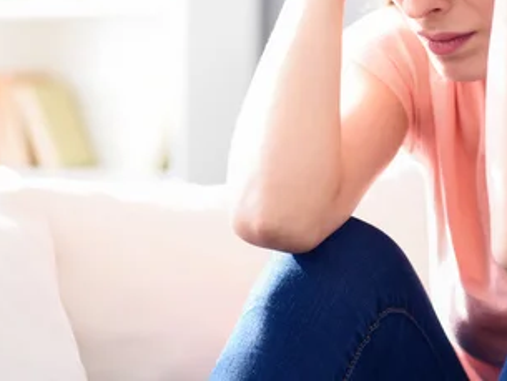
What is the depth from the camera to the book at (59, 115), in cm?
338.9
